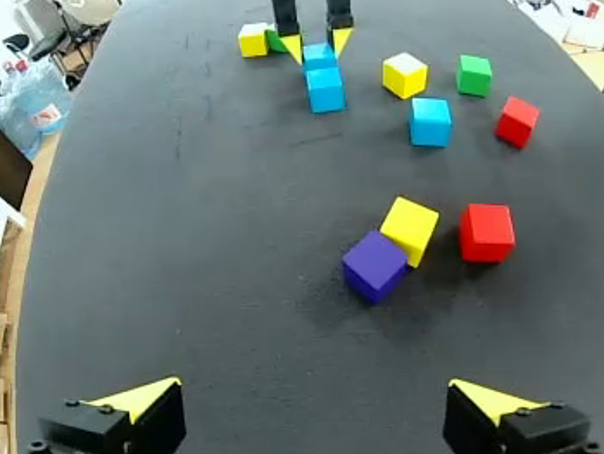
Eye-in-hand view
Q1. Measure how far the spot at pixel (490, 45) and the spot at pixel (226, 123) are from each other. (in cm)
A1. 33.0

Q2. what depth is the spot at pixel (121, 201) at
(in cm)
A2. 31.3

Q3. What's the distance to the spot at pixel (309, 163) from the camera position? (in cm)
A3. 30.0

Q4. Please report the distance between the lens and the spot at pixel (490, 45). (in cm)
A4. 36.6

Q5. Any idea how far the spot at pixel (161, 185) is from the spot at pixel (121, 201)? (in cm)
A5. 4.3

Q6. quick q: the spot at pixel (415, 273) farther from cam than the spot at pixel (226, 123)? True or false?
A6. false

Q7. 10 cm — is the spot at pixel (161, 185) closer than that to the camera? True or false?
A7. false

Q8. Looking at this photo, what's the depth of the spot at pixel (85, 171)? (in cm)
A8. 34.5

